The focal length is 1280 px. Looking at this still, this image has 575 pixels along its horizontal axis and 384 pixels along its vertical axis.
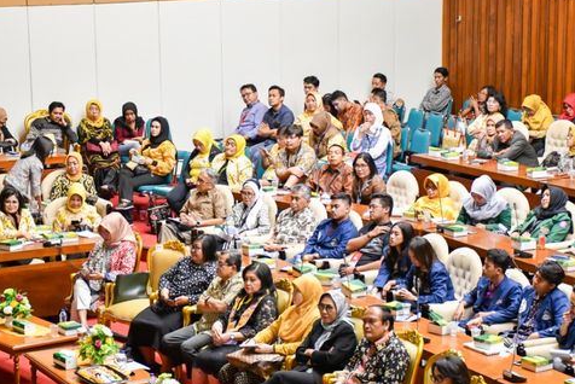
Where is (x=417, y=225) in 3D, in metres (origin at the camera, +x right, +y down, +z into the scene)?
(1.11, 0.29, 11.01)

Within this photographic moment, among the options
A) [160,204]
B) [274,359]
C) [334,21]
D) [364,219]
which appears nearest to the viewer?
[274,359]

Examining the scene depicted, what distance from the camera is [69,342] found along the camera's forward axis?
29.9 ft

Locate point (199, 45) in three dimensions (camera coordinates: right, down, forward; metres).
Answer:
(-1.11, -1.86, 16.30)

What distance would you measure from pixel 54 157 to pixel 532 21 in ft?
20.5

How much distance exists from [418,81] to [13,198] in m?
7.99

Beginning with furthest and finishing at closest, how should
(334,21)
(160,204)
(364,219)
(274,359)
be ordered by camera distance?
(334,21) > (160,204) > (364,219) > (274,359)

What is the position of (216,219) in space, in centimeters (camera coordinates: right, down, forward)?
(-65, 25, 1183)

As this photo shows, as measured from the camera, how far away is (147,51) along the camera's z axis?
16.0 metres

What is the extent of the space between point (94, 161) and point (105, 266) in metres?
4.45

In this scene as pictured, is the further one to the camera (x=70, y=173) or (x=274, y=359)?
(x=70, y=173)

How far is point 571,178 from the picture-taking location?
12.2 meters

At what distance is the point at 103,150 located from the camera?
1458cm

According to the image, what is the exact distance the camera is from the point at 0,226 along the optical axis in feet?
36.6

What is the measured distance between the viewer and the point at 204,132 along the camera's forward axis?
1359 cm

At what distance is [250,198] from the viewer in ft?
37.7

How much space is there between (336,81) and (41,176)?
5.27m

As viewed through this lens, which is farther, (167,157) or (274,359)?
(167,157)

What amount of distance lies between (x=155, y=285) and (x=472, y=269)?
97.7 inches

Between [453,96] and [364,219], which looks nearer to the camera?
[364,219]

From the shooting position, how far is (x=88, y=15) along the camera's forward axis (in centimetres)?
1557

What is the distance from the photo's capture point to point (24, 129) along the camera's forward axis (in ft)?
50.3

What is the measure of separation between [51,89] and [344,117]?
3.56 metres
